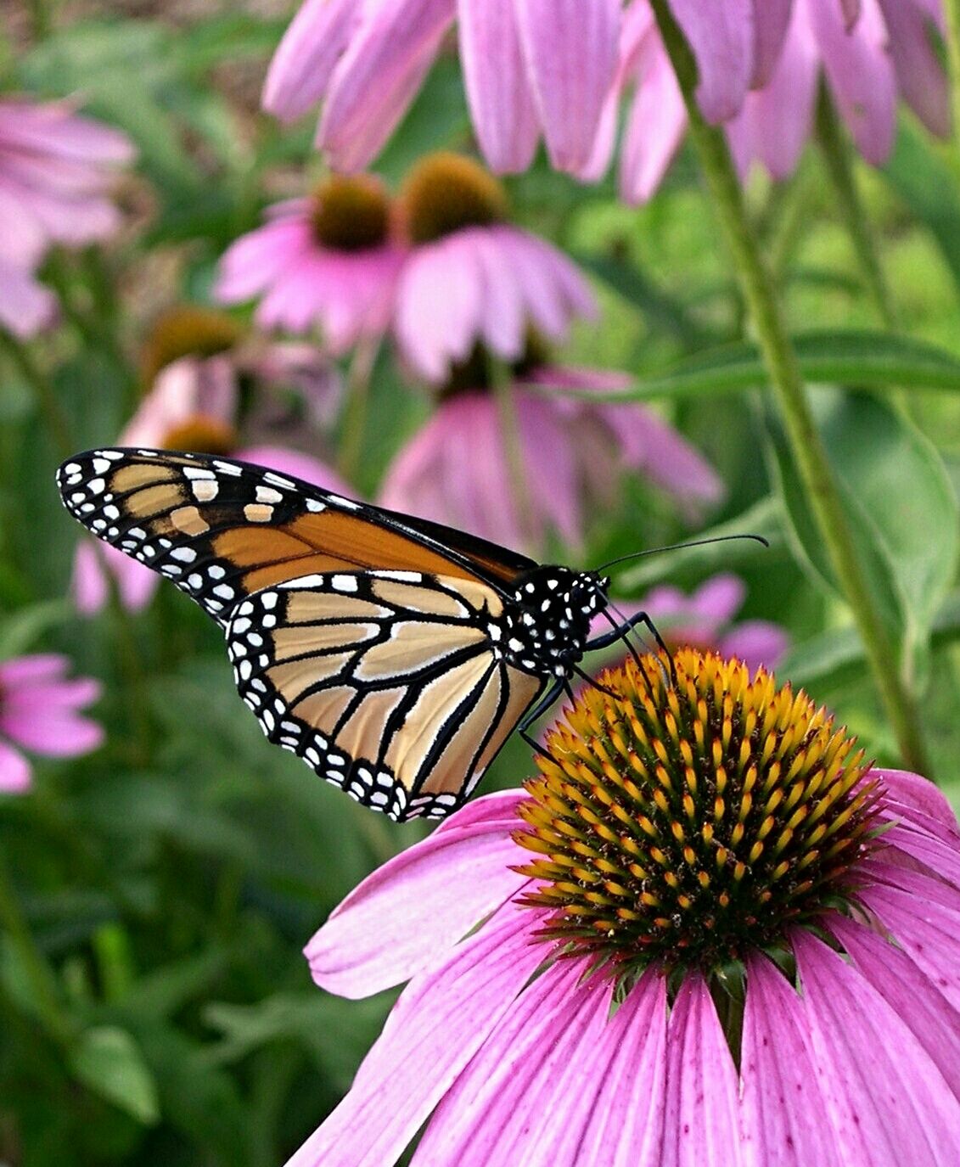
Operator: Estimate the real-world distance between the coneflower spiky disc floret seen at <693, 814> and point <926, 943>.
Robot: ~0.027 m
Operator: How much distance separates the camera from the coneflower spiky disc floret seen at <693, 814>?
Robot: ~0.236 m
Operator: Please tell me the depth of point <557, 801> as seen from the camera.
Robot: ~0.242 m
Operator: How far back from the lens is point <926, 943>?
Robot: ~0.222 m
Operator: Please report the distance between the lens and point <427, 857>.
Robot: ~0.249 m
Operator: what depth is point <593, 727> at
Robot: ~0.248 m
